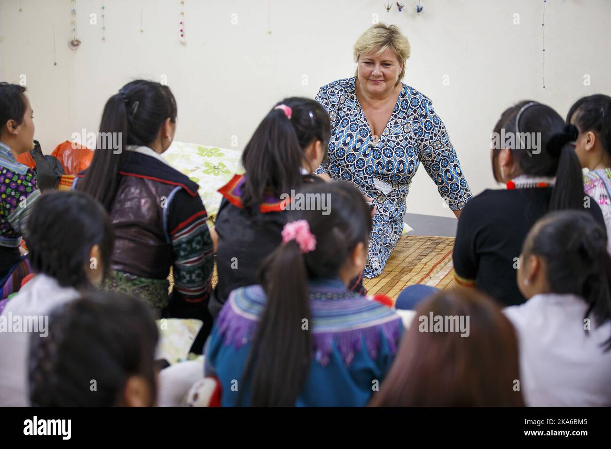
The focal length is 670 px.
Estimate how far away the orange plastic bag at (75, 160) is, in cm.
441.4
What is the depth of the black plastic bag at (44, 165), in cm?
409.4
